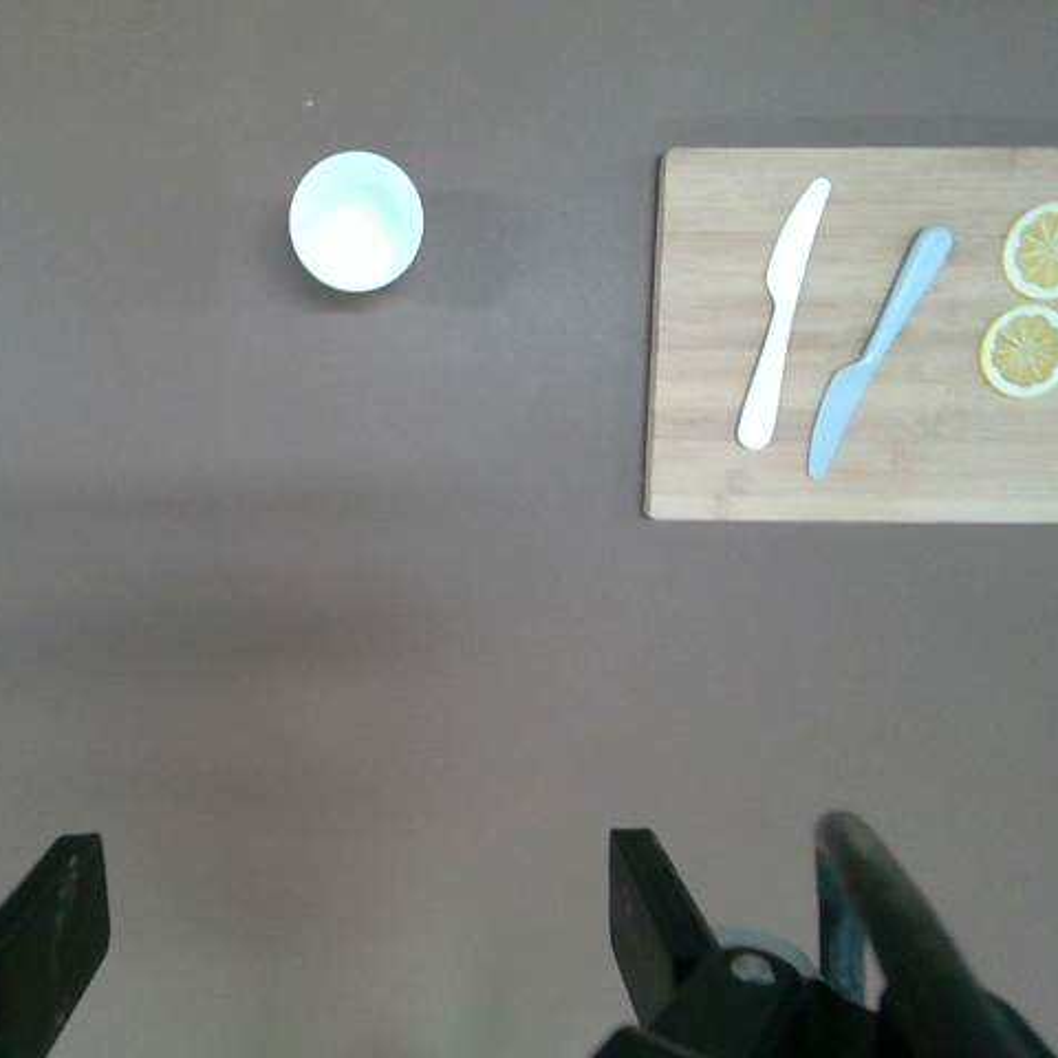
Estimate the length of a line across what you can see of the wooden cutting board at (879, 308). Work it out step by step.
Real size ≈ 23.8 cm
Edges: (879, 148), (879, 519)
Size in the image = 519 - 148 = 371 px
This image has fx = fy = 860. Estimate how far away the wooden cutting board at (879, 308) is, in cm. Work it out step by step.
Depth = focal length × real size / size in the image = 860 × 23.8 / 371 = 55.2 cm
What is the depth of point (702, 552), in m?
0.59
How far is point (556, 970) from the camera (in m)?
0.65
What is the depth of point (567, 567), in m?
0.59
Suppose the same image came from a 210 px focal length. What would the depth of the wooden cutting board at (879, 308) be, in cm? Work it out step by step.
Depth = focal length × real size / size in the image = 210 × 23.8 / 371 = 13.5 cm
